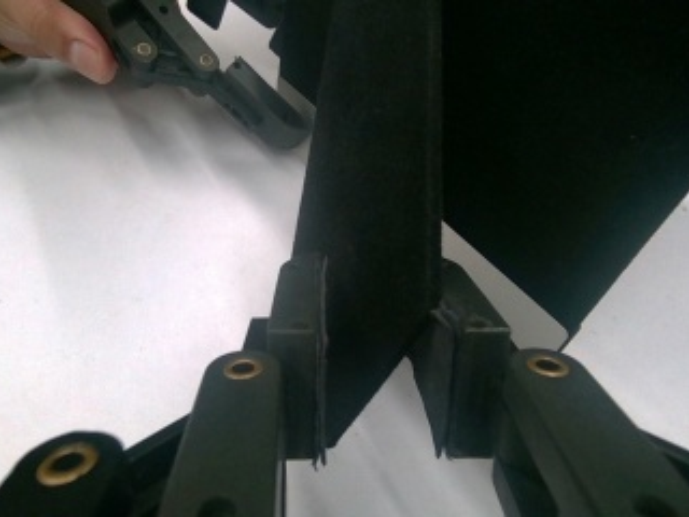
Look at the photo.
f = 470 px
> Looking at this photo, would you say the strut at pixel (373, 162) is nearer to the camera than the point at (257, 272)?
yes
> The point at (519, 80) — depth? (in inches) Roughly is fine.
It's about 5 in away.
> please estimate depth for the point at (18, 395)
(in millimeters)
I'd estimate 148 mm.
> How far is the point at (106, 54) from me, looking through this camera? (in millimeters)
The camera is 182 mm from the point at (106, 54).
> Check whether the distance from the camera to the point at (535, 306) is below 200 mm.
yes
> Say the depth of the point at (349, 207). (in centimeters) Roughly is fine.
Approximately 10 cm.
